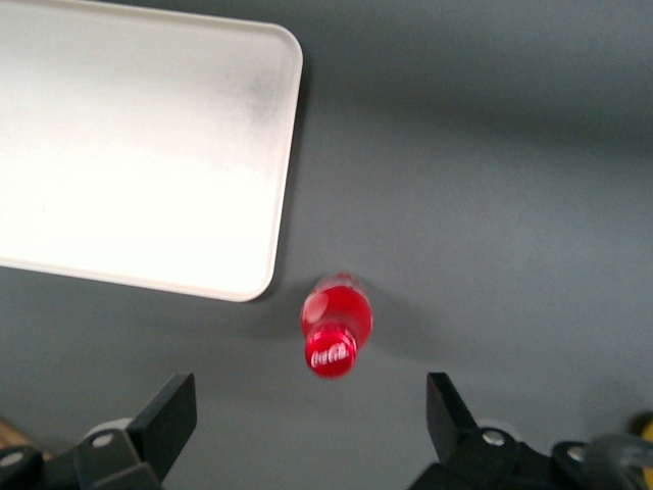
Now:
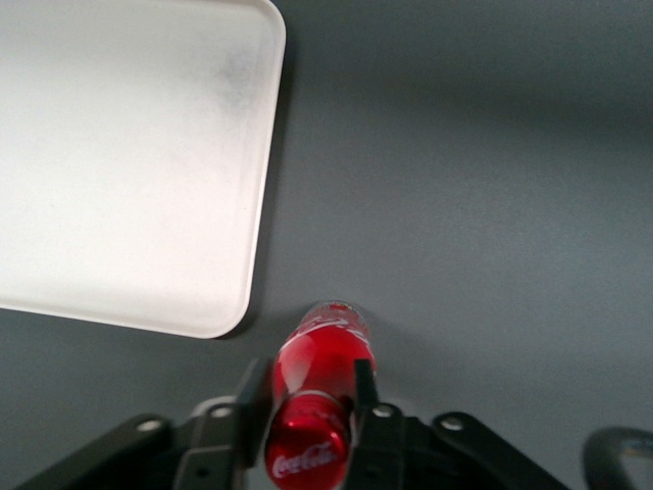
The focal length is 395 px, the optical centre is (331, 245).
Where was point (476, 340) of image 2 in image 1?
[451, 303]
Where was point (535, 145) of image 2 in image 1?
[500, 150]
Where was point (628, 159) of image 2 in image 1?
[573, 162]
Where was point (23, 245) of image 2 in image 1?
[92, 227]
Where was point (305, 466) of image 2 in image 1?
[330, 359]
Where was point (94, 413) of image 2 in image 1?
[150, 360]
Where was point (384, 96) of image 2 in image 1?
[381, 109]
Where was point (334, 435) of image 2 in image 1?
[347, 342]
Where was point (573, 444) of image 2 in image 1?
[524, 384]
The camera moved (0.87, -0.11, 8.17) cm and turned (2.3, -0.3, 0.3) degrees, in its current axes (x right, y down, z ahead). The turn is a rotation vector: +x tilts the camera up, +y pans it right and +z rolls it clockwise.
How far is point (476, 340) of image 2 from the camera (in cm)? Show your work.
Match in image 1: (451, 303)
Lens distortion: small
Corrected for the turn = (451, 303) rotated by (-2.3, 0.3, -0.3) degrees = (454, 319)
Parallax in x = 454 - 476 = -22 px
Pixels from centre = 454 - 331 = 123 px
Depth = (focal length * move right - pixels from centre * move ahead) / parallax = (395 * 0.87 - 123 * 8.17) / (-22) = (343.65 - 1004.91) / (-22) = -661.26 / (-22) = 30.1 cm
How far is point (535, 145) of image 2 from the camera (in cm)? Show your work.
Match in image 1: (500, 150)
Lens distortion: small
Corrected for the turn = (500, 150) rotated by (-2.3, 0.3, -0.3) degrees = (500, 166)
Parallax in x = 500 - 535 = -35 px
Pixels from centre = 500 - 331 = 169 px
Depth = (focal length * move right - pixels from centre * move ahead) / parallax = (395 * 0.87 - 169 * 8.17) / (-35) = (343.65 - 1380.73) / (-35) = -1037.08 / (-35) = 29.6 cm
